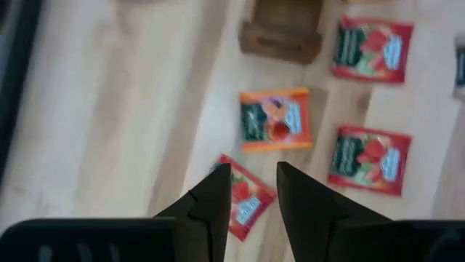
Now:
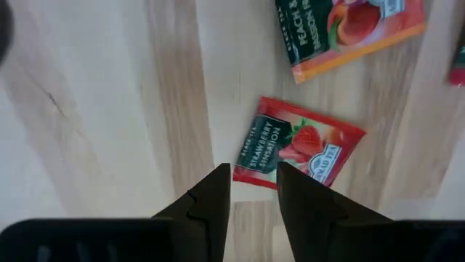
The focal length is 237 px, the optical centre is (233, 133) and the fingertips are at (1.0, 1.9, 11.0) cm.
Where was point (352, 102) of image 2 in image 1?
[272, 175]
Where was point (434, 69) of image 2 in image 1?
[320, 170]
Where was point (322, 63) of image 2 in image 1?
[259, 146]
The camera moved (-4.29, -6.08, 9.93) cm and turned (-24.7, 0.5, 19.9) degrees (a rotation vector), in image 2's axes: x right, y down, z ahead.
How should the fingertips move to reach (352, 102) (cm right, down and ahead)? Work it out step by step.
Same point in image 1: (272, 175)
Lens distortion: small
Without the rotation = (272, 175) rotated by (24.7, -0.5, -19.9) degrees = (265, 57)
Disparity in x = 265 - 352 = -87 px
Pixels from centre = 265 - 233 = 32 px
Depth = (focal length · move right - pixels from centre · move ahead) / disparity = (237 · (-4.29) - 32 · 9.93) / (-87) = (-1016.73 - 317.76) / (-87) = -1334.49 / (-87) = 15.3 cm
Right of the camera = (x - centre x) · depth / focal length = (352 - 233) · 15.3 / 237 = 7.7 cm
Down from the camera = (y - centre y) · depth / focal length = (102 - 133) · 15.3 / 237 = -2.0 cm
Offset = (right, down, depth) - fingertips = (7.7, -2.0, 15.3) - (1.0, 1.9, 11.0) = (6.7, -3.9, 4.3) cm
Between the fingers? no
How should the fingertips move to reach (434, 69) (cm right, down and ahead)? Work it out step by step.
Same point in image 1: (320, 170)
Lens distortion: small
Without the rotation = (320, 170) rotated by (24.7, -0.5, -19.9) degrees = (312, 34)
Disparity in x = 312 - 434 = -122 px
Pixels from centre = 312 - 233 = 79 px
Depth = (focal length · move right - pixels from centre · move ahead) / disparity = (237 · (-4.29) - 79 · 9.93) / (-122) = (-1016.73 - 784.47) / (-122) = -1801.2 / (-122) = 14.8 cm
Right of the camera ≈ 12.7 cm
Down from the camera ≈ -4.1 cm
Offset = (right, down, depth) - fingertips = (12.7, -4.1, 14.8) - (1.0, 1.9, 11.0) = (11.7, -6.0, 3.8) cm
Between the fingers? no
